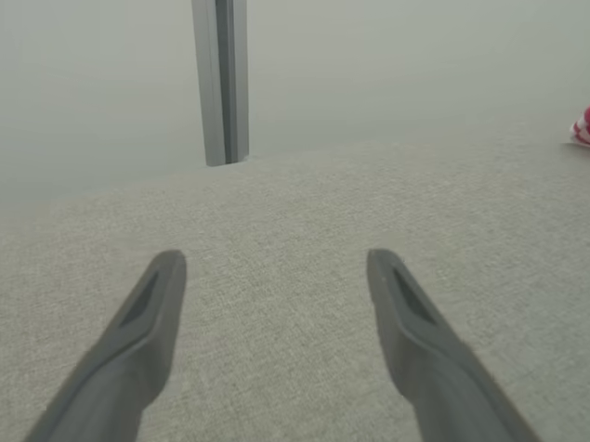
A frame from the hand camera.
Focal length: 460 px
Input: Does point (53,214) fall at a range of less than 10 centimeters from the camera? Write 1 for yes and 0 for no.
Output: 0
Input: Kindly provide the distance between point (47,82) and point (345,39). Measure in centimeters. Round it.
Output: 39 centimeters
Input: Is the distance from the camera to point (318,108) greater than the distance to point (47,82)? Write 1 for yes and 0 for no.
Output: 1
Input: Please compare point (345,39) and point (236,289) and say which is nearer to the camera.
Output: point (236,289)
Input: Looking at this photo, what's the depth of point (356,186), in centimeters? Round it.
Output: 31 centimeters
